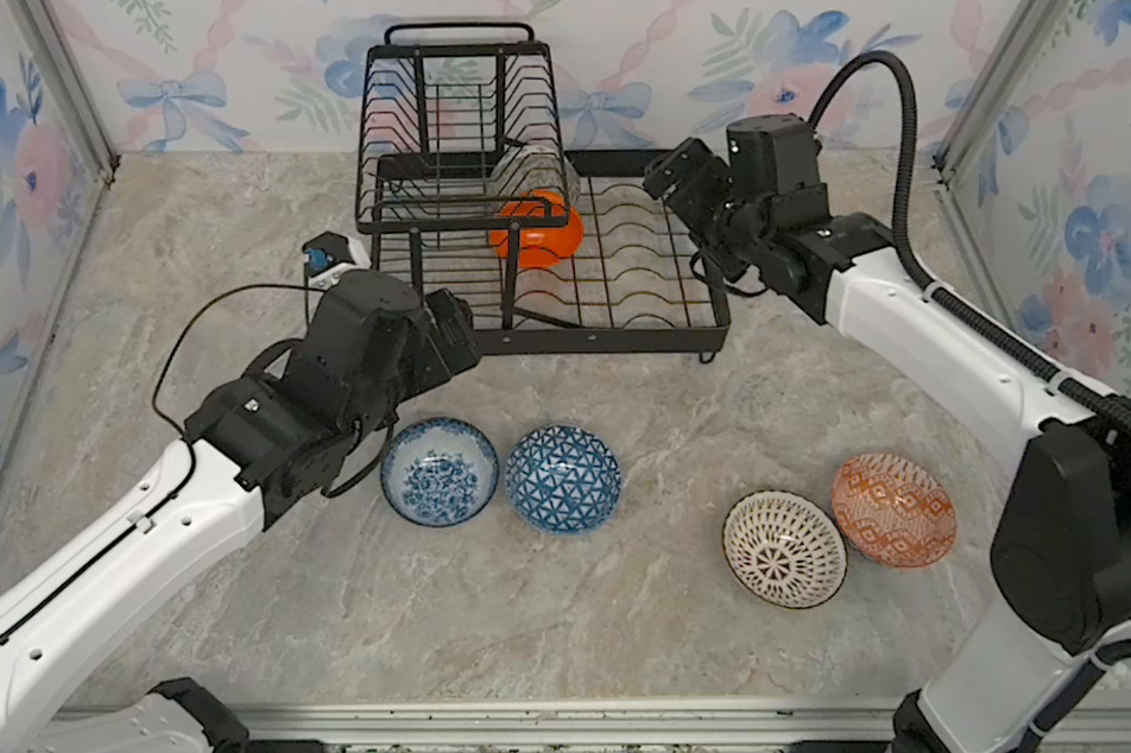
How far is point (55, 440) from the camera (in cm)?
96.7
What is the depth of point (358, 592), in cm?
86.4
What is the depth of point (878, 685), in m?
0.816
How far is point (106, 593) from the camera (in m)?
0.458
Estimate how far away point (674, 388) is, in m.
1.005
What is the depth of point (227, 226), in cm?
114.9
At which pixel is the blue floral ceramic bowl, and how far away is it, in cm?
(440, 470), 93.0 cm
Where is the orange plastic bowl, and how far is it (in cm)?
(541, 247), 108.6 cm
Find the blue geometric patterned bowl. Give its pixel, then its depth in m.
(562, 479), 0.923 m
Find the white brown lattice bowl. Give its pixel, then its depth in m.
(783, 548), 0.875 m
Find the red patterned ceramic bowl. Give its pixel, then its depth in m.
(890, 510), 0.902 m
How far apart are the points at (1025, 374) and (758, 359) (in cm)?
51.9
